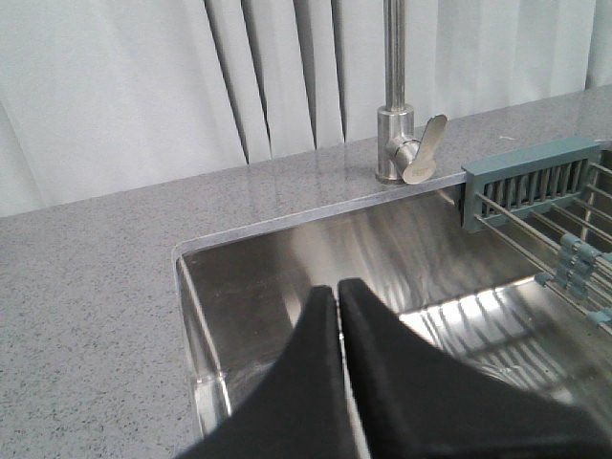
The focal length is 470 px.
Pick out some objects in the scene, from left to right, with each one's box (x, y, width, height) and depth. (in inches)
metal sink: [176, 186, 436, 252], 25.1 in
silver faucet: [376, 0, 71, 184], 21.7 in
teal dish rack: [461, 137, 151, 198], 24.7 in

